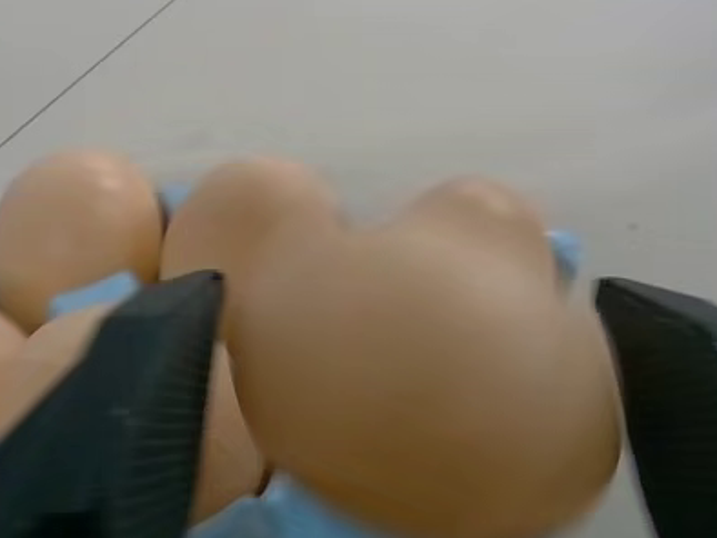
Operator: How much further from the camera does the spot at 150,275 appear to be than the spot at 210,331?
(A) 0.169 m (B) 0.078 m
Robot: B
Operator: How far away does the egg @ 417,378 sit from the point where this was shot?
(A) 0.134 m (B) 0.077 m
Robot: B
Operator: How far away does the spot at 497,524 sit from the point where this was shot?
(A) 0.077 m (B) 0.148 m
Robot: A
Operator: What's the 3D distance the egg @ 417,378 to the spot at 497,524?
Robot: 0.018 m
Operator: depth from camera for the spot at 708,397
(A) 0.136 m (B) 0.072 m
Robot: B
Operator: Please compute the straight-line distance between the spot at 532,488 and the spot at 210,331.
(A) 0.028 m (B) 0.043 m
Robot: B
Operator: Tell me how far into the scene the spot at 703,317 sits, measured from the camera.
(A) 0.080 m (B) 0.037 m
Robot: A
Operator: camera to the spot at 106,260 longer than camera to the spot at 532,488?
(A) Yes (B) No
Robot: A
